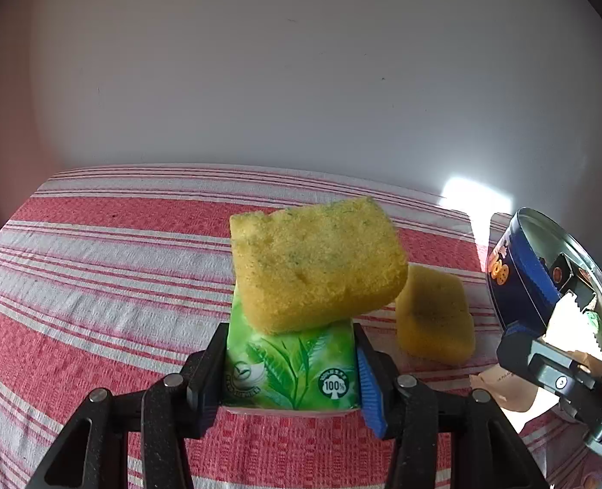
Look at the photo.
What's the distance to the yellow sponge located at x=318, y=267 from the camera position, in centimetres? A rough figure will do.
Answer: 9 centimetres, roughly.
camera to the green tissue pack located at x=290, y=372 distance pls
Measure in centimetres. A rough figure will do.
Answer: It's roughly 8 centimetres from the lens.
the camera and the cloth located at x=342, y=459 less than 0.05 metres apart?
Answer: no
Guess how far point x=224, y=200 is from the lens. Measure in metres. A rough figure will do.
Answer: 0.25 metres or so.
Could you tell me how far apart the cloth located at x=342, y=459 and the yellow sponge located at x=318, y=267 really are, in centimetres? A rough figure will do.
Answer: Looks like 10 centimetres.
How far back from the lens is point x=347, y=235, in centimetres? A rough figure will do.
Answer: Roughly 10 centimetres.
